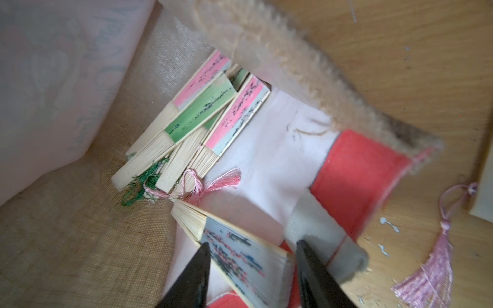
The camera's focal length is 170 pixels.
- Figure out whether the pink tassel near (425, 290) lies left or right of the hand.
- right
- If I'm looking through this camera, how far away is the pink tassel near (425, 290)?
- 14.5 cm
- Gripper-frame vertical error to the pink tassel near (425, 290)?
- down by 7.4 cm
